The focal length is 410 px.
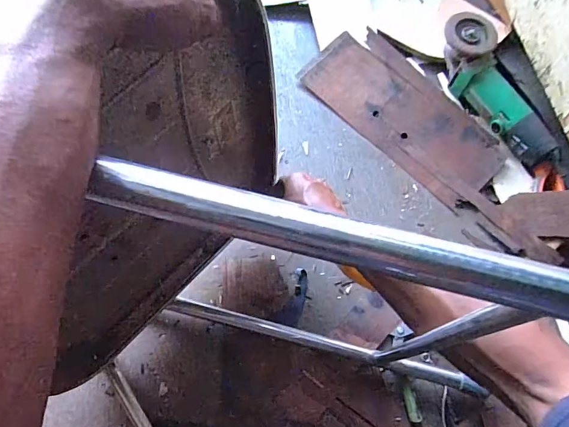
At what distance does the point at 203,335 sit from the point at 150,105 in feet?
1.153

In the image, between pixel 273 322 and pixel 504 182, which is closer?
pixel 273 322

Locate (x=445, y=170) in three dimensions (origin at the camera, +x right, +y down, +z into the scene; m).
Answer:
(0.265, -0.067, 0.676)

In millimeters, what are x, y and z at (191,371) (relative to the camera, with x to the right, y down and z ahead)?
(-130, 225, 567)

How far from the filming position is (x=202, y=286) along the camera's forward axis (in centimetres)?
60.3

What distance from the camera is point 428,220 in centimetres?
64.9

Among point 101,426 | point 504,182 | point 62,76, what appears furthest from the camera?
point 504,182

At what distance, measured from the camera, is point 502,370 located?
30.2 centimetres

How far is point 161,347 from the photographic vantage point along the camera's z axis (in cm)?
56.8

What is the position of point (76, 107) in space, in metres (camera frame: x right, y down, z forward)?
(-0.084, -0.042, 0.175)

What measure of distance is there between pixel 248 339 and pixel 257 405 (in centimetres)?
9.1

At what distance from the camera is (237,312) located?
0.592 meters

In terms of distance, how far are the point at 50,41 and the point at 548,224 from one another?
663 millimetres

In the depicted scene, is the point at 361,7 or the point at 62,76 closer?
the point at 62,76

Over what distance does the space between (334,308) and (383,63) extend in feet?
1.431

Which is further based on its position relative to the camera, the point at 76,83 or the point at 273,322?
the point at 273,322

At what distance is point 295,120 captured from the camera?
726mm

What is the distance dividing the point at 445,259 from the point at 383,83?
0.615 m

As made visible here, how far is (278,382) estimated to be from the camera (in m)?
0.558

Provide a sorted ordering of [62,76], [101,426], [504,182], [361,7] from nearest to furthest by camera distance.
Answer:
[62,76], [101,426], [504,182], [361,7]

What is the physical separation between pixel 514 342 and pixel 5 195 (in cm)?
32.7

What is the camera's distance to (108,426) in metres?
0.535

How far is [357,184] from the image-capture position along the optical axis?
2.222ft
